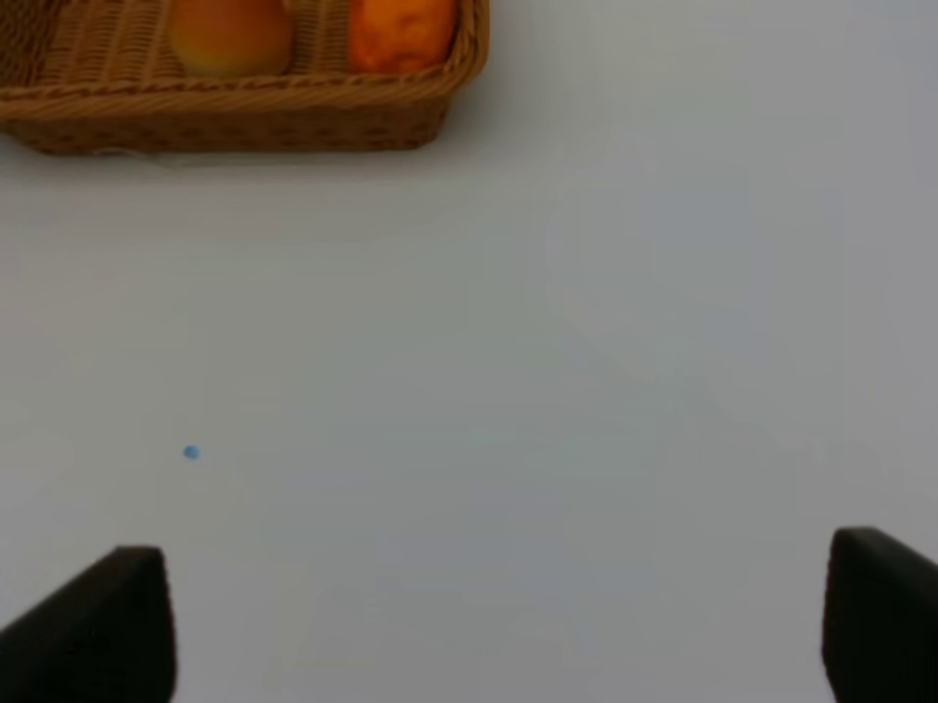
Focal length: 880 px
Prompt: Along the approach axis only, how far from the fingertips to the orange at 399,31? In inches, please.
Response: Something like 15 in.

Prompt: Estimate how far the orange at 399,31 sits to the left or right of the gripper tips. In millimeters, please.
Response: Best guess: 37 mm left.

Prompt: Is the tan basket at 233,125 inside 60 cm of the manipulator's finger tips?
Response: Yes

